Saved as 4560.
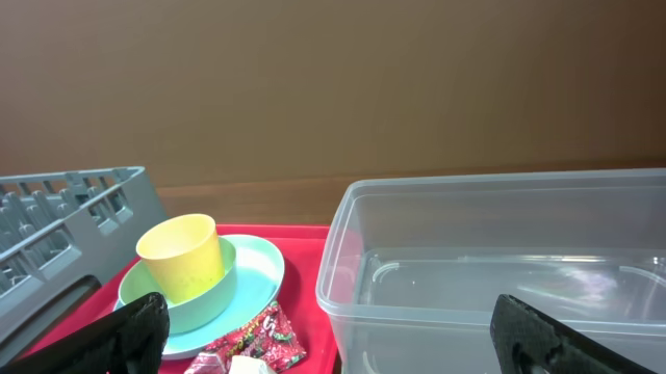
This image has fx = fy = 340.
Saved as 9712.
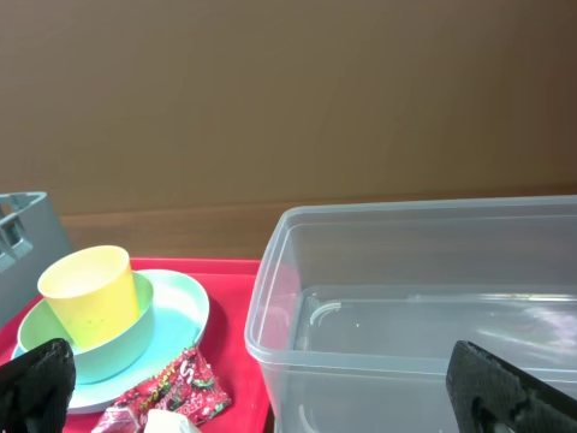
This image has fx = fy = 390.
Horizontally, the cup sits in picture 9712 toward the left.
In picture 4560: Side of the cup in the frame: left.
